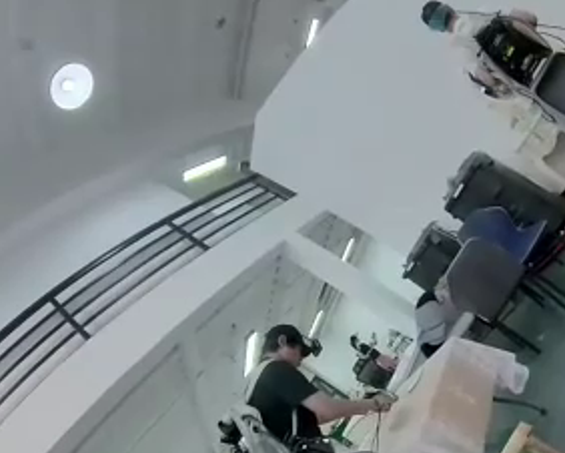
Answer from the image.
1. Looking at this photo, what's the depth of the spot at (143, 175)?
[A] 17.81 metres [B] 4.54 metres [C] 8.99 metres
B
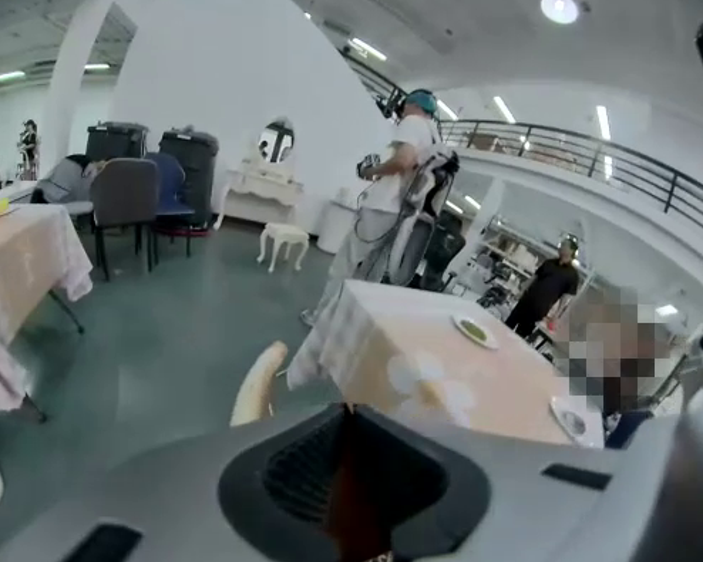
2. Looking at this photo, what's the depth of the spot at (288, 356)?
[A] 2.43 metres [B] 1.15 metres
B
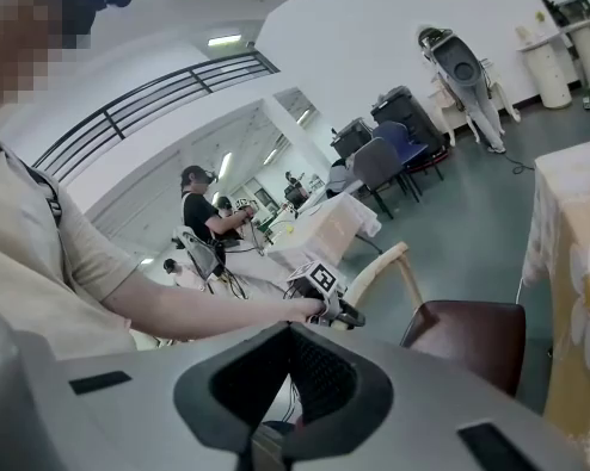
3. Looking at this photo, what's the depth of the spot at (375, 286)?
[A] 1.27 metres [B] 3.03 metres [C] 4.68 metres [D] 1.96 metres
A
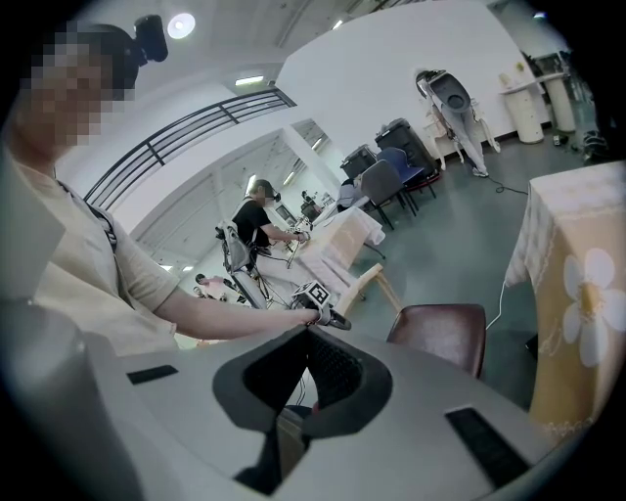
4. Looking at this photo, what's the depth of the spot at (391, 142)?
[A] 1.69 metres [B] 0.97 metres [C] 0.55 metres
A
